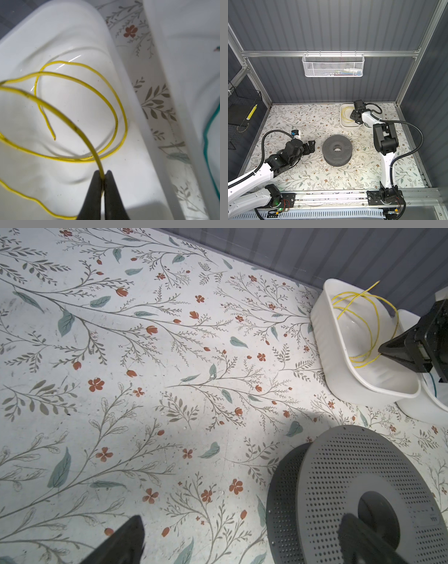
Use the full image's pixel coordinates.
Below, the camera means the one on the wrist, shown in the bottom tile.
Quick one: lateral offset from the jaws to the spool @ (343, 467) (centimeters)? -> I'd say 11.4 cm to the right.
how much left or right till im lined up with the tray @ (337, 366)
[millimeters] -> Maybe 160 mm to the right.
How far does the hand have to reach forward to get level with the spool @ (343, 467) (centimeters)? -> Around 11.0 cm forward.
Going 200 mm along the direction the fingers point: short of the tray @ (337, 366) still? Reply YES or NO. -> YES.
